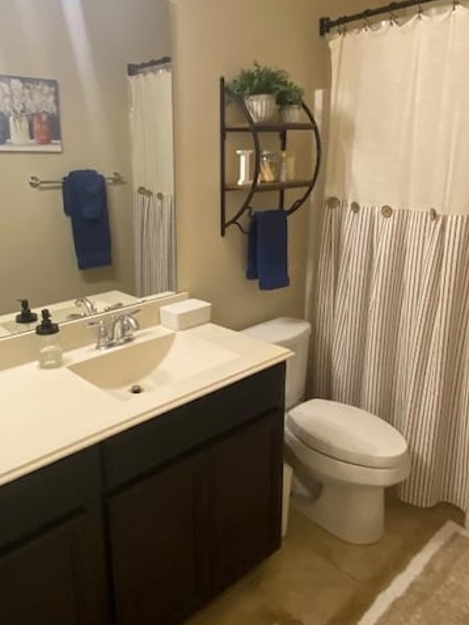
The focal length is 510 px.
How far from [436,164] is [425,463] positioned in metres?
1.16

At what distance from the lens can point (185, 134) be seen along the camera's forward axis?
177 centimetres

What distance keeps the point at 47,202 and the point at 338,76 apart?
1314mm

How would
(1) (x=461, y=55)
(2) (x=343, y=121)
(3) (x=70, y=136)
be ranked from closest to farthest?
1. (3) (x=70, y=136)
2. (1) (x=461, y=55)
3. (2) (x=343, y=121)

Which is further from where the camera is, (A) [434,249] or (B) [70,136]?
(A) [434,249]

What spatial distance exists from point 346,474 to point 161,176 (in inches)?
48.9

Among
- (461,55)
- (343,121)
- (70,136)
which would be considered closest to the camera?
(70,136)

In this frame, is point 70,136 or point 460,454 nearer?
point 70,136

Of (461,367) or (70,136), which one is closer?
(70,136)

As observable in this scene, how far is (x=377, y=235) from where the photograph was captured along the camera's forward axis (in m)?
2.13

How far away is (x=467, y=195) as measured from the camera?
1.89 meters

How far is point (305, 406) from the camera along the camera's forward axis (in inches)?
84.3

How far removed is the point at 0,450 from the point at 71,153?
89 cm

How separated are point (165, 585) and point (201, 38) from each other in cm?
172

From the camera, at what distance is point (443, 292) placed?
2.00m

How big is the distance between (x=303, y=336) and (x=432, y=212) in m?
0.68

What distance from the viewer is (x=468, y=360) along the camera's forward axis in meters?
2.00

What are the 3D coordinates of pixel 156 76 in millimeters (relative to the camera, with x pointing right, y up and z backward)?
(-261, 782, -1646)

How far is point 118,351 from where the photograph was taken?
1.61 metres

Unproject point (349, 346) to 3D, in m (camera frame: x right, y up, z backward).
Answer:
(0.49, -0.14, -2.33)

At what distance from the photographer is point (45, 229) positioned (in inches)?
58.8

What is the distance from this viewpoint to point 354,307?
227 cm

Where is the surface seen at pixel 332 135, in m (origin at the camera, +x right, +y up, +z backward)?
(0.40, 0.75, -2.18)
